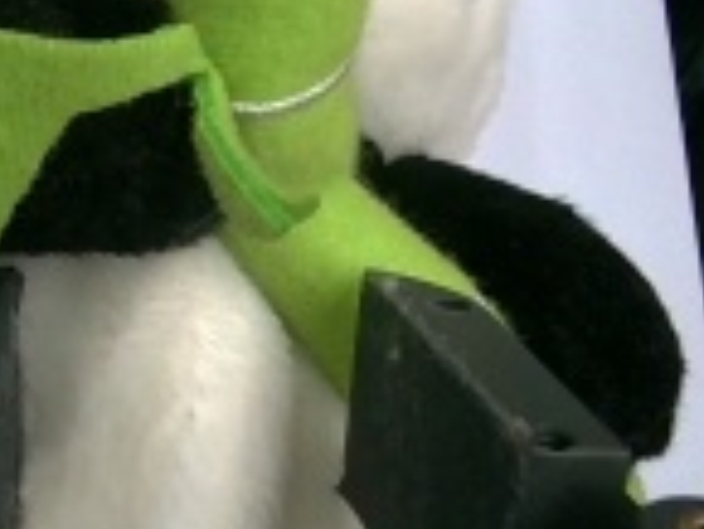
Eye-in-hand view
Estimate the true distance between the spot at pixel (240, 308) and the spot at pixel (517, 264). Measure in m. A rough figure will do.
0.03 m.
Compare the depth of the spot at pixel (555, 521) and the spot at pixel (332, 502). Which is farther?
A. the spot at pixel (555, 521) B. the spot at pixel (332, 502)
B.
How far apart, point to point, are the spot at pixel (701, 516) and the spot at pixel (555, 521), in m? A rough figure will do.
0.01 m.
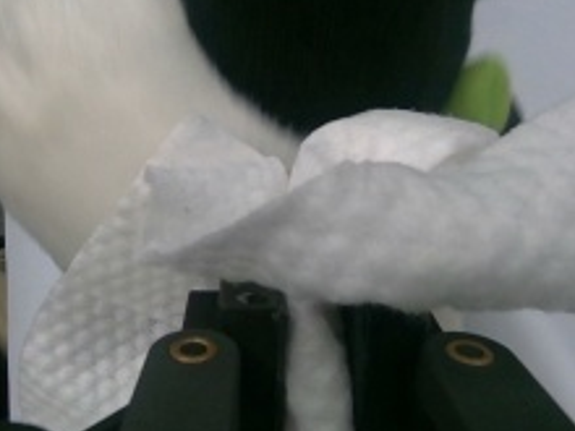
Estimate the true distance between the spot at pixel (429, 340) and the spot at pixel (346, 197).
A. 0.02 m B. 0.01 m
A.
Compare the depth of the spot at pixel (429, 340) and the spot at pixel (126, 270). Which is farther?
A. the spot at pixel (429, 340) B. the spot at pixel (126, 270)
B.
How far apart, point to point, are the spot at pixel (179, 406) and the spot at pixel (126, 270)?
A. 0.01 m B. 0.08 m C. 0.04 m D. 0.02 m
C.
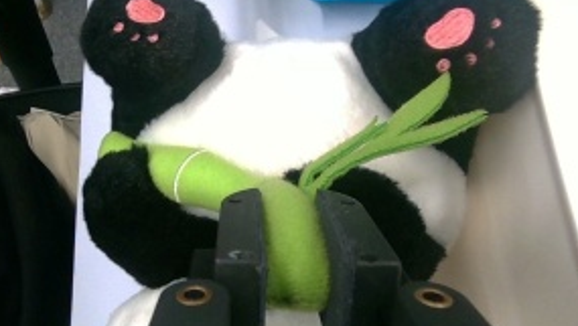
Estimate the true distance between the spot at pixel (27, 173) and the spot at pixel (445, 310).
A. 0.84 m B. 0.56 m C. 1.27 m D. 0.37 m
D.
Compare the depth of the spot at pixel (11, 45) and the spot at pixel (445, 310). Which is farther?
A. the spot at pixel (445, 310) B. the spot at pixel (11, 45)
B.
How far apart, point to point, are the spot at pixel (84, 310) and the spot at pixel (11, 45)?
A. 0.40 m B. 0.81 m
A.
